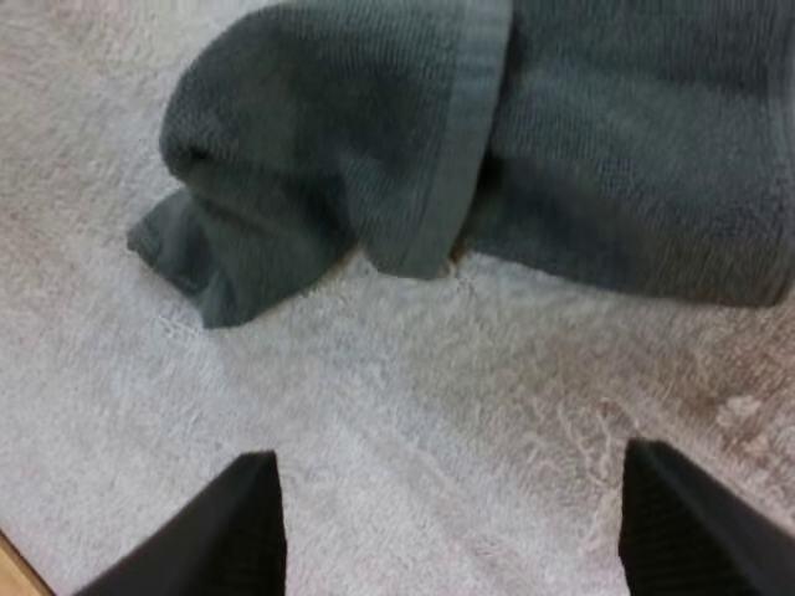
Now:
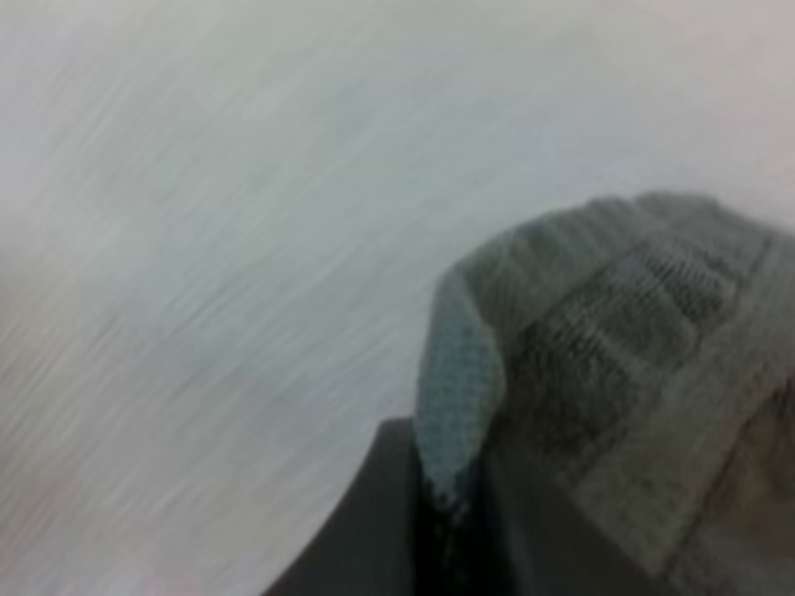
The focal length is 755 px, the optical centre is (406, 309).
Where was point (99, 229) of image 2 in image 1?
out of view
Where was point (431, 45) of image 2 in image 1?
out of view
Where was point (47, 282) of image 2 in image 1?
out of view
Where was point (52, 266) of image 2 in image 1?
out of view
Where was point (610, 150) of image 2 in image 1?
out of view
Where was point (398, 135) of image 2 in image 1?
out of view
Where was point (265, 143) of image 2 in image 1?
out of view
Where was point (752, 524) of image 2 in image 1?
out of view
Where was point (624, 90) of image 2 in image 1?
out of view
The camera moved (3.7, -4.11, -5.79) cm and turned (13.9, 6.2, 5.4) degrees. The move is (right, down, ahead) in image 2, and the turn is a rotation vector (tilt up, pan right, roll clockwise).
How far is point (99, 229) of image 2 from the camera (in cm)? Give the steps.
Same point in image 1: out of view, so can't triangulate
Depth ≈ 39.9 cm
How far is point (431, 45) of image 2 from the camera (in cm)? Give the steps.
Same point in image 1: out of view, so can't triangulate
Depth ≈ 40.3 cm
